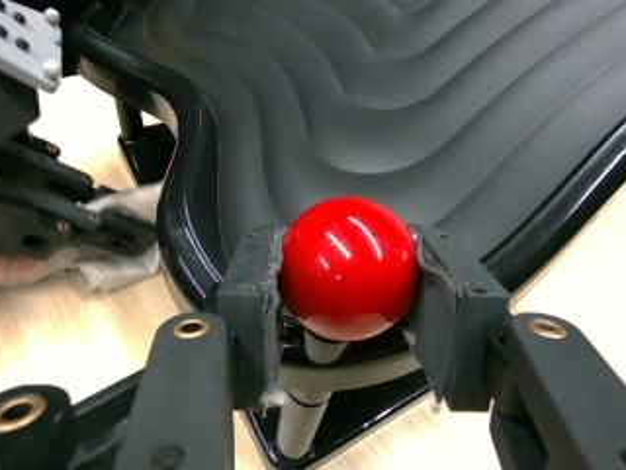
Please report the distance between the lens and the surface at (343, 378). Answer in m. Maybe 0.115 metres.
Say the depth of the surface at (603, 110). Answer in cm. About 13.0 centimetres from the camera.
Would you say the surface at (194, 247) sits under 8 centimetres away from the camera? no
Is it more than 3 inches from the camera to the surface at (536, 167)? yes
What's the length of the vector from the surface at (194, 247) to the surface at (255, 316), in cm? I get 7.6 centimetres.
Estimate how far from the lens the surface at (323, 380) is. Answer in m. I'd say 0.113 metres.
